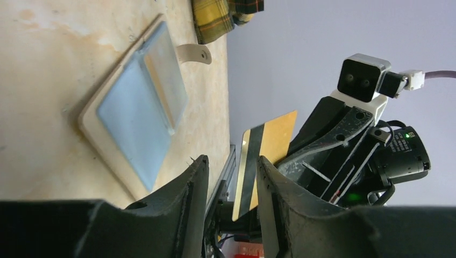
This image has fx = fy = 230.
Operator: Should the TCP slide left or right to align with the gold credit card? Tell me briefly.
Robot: Right!
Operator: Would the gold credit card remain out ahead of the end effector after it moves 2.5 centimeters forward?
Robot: nope
